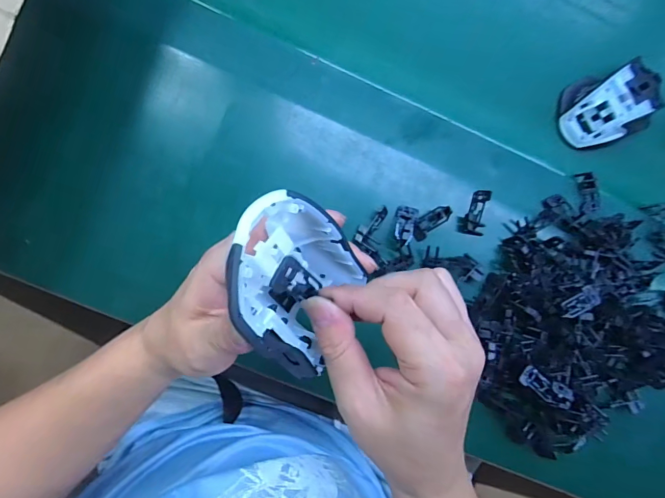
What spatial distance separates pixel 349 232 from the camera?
15.51 inches

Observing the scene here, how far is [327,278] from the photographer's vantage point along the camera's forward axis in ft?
0.820

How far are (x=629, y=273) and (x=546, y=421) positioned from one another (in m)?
0.174

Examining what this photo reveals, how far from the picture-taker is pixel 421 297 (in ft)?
0.692

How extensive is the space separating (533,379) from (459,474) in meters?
0.183

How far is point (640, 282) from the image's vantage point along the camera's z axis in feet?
1.340

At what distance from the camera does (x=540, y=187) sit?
41.9 cm

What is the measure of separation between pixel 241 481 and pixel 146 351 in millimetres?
136

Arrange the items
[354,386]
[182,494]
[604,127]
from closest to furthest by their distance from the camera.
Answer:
[354,386]
[182,494]
[604,127]

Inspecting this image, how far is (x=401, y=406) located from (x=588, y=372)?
11.20 inches

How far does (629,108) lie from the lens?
40.7cm

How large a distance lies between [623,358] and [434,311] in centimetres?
32.2

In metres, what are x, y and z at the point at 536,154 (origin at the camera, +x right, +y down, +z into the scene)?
(0.223, -0.103, 0.437)

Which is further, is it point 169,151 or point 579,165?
point 579,165

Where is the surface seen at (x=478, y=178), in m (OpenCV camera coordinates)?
(0.148, -0.072, 0.408)

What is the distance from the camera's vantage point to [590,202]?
421 millimetres

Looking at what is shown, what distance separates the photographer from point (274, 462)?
0.335m

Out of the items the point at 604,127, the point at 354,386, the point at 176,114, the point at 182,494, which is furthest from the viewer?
the point at 604,127

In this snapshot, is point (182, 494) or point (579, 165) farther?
point (579, 165)

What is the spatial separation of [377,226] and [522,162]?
175mm

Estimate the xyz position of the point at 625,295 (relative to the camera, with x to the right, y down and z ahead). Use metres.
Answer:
(0.292, 0.046, 0.398)

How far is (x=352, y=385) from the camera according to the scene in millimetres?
215

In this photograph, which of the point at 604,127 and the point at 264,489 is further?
the point at 604,127
